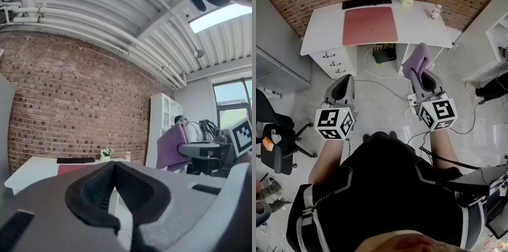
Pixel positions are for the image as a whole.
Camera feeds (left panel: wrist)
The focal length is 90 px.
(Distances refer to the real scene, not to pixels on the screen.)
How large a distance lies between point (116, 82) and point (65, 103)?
826mm

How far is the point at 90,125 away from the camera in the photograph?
104.9cm

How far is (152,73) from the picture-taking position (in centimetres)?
183.4

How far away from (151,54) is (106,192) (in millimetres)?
1962

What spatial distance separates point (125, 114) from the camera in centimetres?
138.0

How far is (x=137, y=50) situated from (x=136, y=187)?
1.755 meters

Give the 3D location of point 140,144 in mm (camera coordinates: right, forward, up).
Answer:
(268, 1597, -341)

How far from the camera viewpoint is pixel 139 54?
1228mm

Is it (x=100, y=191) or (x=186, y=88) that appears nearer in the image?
(x=100, y=191)

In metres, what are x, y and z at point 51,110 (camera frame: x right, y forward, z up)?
(-0.838, 0.758, 0.177)

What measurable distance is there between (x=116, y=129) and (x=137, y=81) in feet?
3.279

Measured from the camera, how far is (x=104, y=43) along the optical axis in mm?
974

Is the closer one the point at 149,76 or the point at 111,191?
the point at 111,191

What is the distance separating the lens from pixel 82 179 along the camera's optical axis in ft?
0.207

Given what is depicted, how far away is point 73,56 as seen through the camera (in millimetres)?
842

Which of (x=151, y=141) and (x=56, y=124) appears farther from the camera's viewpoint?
(x=151, y=141)

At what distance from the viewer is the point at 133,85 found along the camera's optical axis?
1.483 meters
